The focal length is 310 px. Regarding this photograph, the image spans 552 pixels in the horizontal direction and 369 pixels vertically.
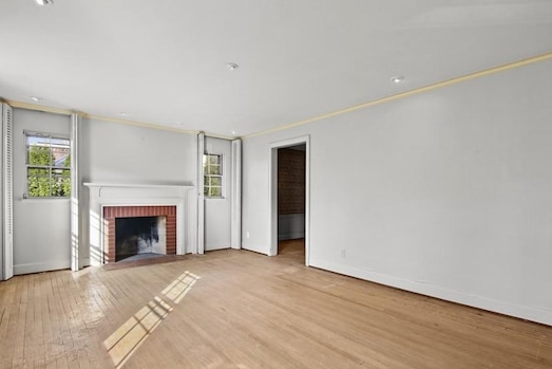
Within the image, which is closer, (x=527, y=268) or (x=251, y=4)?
(x=251, y=4)

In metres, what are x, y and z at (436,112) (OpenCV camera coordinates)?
(1.91, -0.85, 3.64)

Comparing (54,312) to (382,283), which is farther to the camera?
(382,283)

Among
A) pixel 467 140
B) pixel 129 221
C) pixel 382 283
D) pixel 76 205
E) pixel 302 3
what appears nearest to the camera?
pixel 302 3

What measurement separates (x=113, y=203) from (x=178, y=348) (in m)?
3.69

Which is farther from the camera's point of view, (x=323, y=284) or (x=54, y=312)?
(x=323, y=284)

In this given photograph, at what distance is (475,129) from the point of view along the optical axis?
3315mm

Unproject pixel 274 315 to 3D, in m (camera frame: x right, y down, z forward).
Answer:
(-0.01, 1.33, 3.07)

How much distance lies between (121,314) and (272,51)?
9.80ft

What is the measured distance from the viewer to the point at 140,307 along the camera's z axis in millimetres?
3334

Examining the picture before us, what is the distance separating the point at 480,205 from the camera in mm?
3245

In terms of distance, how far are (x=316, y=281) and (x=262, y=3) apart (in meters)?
3.46

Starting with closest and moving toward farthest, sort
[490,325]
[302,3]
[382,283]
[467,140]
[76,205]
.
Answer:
[302,3] → [490,325] → [467,140] → [382,283] → [76,205]

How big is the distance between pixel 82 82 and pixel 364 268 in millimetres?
4322

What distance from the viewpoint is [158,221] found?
622 centimetres

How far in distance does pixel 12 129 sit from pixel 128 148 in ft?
5.14

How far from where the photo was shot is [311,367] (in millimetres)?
2138

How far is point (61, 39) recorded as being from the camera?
2.70m

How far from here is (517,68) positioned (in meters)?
3.04

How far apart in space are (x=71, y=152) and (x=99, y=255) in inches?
68.1

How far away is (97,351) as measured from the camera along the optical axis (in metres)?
2.38

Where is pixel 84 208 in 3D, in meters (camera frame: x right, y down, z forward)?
(-3.14, 0.41, 5.13)

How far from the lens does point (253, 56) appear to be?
9.79 ft
